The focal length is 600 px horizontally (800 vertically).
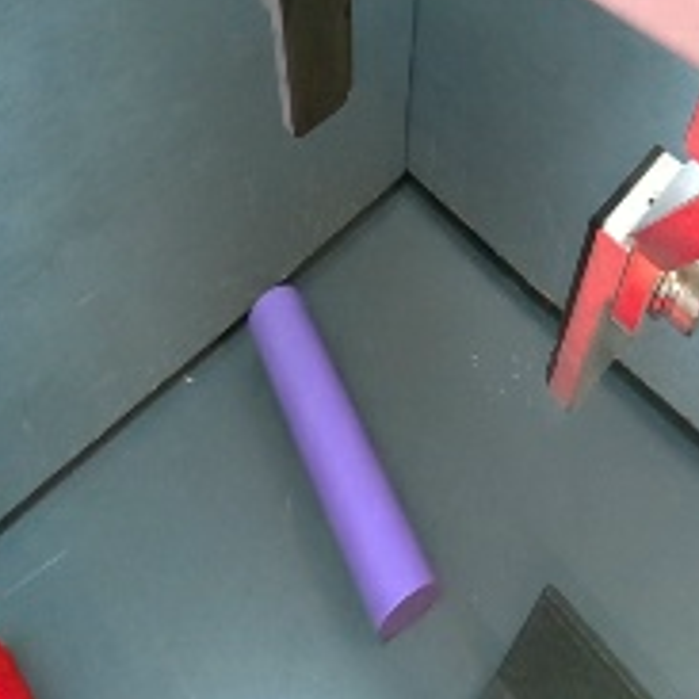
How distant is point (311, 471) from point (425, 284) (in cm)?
12.8

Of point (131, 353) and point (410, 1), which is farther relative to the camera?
point (410, 1)

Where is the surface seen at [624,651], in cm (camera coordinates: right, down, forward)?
(12.8, 10.5, 26.8)

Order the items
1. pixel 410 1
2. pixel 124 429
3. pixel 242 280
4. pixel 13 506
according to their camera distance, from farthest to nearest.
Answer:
pixel 410 1 → pixel 242 280 → pixel 124 429 → pixel 13 506

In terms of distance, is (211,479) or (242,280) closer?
(211,479)

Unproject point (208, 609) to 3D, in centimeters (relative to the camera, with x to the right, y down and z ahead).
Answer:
(-6.7, 9.3, 29.0)

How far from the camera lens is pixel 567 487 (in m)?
0.31

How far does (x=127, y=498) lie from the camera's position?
1.046ft

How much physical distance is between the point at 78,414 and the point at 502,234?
0.26 meters

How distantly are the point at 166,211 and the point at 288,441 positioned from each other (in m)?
0.12

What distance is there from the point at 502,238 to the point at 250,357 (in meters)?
0.17

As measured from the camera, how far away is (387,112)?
401mm

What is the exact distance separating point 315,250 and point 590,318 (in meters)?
0.27

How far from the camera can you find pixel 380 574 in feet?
0.86

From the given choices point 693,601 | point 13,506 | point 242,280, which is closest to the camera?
point 693,601

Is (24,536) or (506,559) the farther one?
(24,536)

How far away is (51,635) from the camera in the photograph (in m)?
0.29

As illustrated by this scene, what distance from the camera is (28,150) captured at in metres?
0.31

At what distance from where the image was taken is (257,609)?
28.9cm

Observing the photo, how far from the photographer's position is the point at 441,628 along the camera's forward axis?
0.916 ft

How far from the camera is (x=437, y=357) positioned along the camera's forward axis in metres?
0.35

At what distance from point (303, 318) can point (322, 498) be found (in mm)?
79

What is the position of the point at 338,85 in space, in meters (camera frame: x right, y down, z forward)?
(-0.003, -0.062, 0.189)
